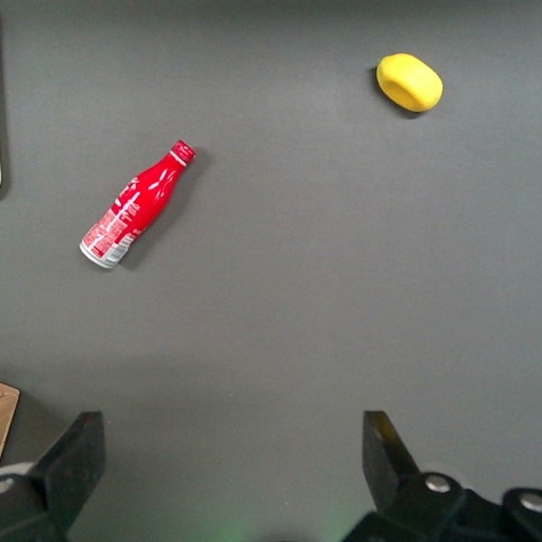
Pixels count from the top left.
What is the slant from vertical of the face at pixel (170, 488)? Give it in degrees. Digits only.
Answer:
90
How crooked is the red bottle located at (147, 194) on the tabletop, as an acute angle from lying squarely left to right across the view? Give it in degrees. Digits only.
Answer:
48
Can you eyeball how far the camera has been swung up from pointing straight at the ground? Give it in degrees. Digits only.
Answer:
7
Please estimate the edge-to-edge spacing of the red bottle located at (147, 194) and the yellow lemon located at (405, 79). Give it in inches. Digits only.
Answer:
9.6
